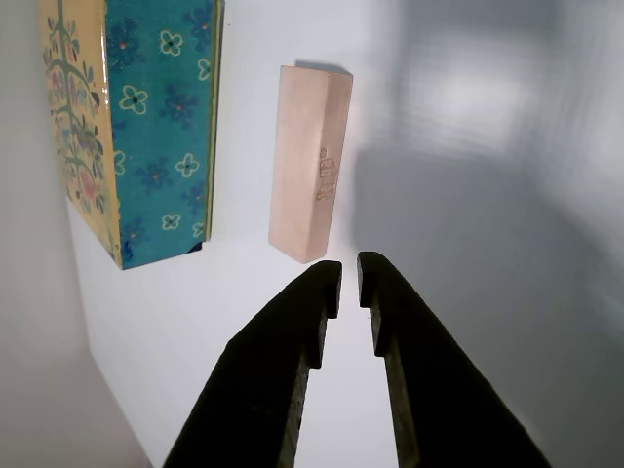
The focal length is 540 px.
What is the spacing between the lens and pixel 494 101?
0.152 metres

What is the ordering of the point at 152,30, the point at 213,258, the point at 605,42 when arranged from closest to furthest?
the point at 605,42 < the point at 152,30 < the point at 213,258

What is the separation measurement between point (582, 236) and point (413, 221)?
0.061m

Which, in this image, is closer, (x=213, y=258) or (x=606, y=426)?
(x=606, y=426)

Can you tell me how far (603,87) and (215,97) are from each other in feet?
0.569

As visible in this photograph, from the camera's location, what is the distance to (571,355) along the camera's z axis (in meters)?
0.143

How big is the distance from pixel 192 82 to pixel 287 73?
0.062 meters

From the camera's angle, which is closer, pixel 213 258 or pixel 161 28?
pixel 161 28

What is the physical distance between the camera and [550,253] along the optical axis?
147 mm

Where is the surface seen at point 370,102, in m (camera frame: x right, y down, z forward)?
(0.007, -0.045, 0.183)

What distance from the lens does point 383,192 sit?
187mm

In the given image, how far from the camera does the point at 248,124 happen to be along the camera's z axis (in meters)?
0.229

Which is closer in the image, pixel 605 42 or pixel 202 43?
pixel 605 42

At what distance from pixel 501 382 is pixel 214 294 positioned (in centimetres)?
16.3

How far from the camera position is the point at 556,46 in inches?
5.21

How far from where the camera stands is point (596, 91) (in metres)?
0.127

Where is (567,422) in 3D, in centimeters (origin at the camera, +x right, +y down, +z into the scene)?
(6.7, 5.9, 14.3)

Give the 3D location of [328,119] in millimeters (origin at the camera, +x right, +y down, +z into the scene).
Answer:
(-8, -38, 181)

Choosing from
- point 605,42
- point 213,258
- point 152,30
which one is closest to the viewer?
point 605,42

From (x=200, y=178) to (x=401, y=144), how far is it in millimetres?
112

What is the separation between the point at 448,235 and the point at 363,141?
1.82 inches

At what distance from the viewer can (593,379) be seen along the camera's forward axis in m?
0.138

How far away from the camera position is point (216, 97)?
9.31 inches
